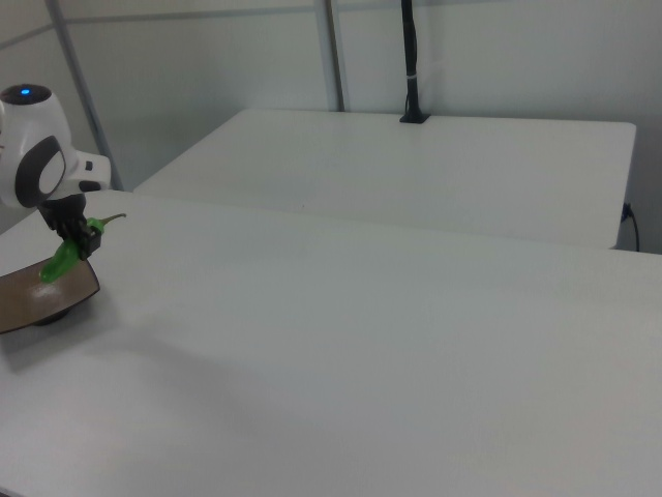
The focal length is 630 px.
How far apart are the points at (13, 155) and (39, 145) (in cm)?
4.1
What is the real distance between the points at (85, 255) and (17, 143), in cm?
31.9
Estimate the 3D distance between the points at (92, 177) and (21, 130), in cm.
15.1
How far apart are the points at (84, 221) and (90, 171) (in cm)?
10.9
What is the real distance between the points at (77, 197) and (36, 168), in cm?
17.3
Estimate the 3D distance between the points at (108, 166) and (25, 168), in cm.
18.8
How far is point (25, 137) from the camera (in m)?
0.88
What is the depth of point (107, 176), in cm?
103.1
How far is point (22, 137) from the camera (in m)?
0.88
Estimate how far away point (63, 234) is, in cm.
114.2
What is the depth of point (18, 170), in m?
0.86
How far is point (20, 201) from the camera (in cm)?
88.3
